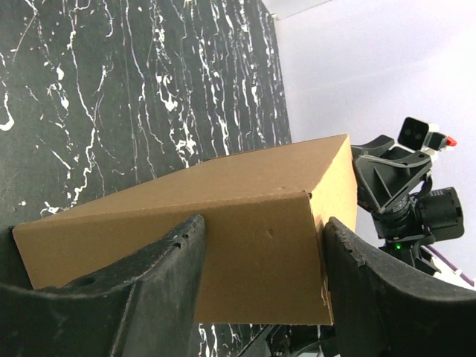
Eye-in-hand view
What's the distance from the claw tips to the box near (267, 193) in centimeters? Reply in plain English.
About 2.0cm.
